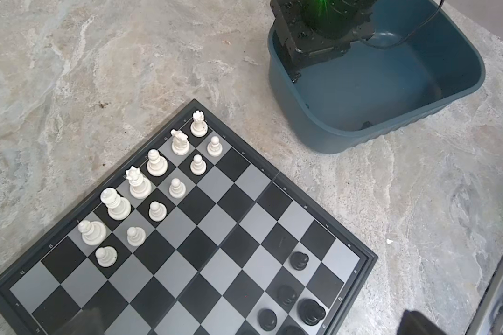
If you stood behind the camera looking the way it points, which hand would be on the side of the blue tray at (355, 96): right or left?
Right

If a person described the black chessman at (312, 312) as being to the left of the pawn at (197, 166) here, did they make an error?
Yes

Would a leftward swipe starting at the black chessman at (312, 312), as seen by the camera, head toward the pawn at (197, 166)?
Yes

